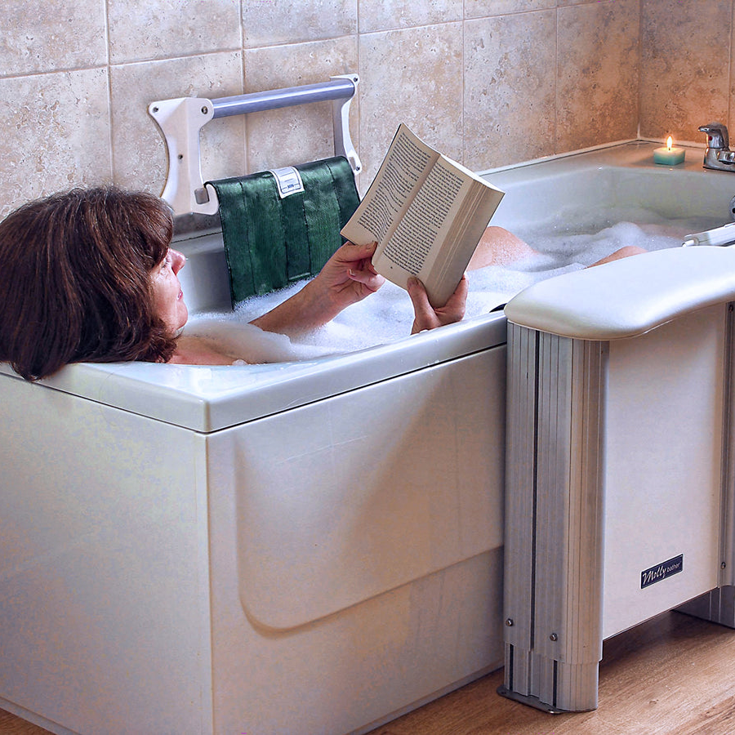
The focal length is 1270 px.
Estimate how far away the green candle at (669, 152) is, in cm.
276.8
